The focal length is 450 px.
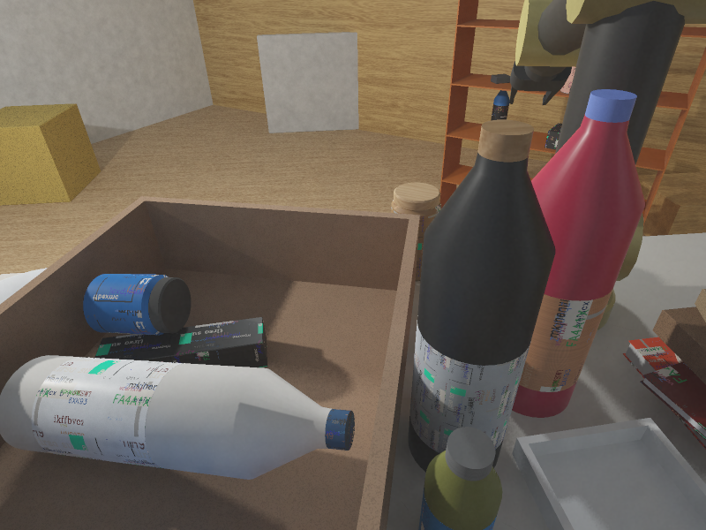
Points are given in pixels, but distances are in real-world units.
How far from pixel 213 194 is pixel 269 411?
2465mm

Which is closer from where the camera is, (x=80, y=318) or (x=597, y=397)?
(x=597, y=397)

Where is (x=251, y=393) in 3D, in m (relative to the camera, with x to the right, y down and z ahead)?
(-0.079, 0.100, 0.348)

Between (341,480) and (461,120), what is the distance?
2.045 m

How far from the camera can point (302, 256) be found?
636mm

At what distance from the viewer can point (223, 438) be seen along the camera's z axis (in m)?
0.334

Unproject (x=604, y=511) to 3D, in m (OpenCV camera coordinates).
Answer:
(0.215, 0.210, 0.380)

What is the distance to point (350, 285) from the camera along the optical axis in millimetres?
650

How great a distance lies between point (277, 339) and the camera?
561mm

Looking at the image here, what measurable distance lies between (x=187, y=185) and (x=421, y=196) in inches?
96.78

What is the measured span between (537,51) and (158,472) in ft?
2.570

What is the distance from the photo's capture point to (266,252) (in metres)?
0.644

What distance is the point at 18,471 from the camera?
1.383 ft

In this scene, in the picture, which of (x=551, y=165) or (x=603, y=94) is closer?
(x=603, y=94)

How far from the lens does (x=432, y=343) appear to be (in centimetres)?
33.1

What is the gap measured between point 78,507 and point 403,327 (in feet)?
1.074

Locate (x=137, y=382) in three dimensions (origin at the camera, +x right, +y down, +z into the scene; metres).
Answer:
(-0.181, 0.098, 0.373)

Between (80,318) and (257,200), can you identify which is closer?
(80,318)

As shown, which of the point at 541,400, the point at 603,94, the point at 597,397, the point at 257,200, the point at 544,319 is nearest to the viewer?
the point at 603,94

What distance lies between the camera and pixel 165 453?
0.351 m

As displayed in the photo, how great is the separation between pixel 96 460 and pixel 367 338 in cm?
31.0

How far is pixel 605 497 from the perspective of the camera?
389 mm

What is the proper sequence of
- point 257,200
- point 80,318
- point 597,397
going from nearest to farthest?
point 597,397 → point 80,318 → point 257,200
